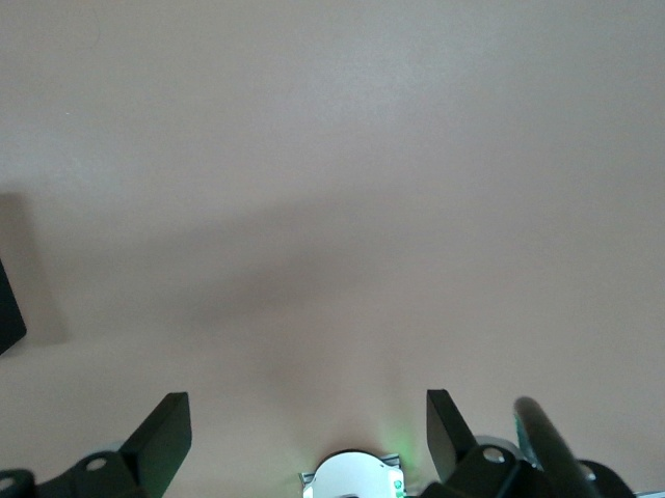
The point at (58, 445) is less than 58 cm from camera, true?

no

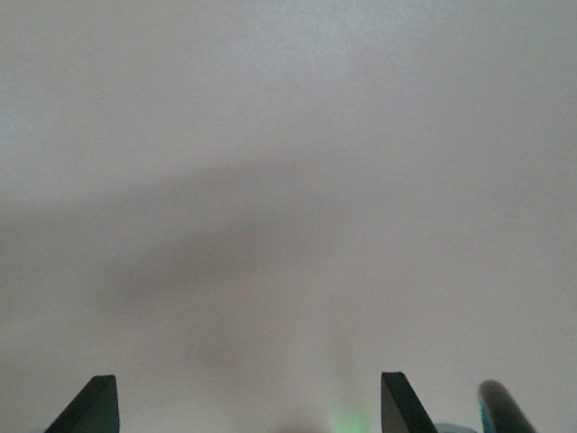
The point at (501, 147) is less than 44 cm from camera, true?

no

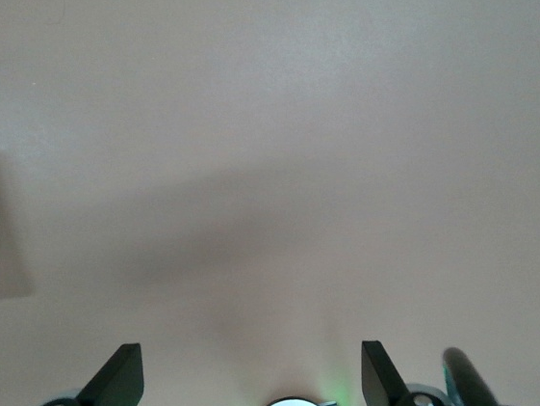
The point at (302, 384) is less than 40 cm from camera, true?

no

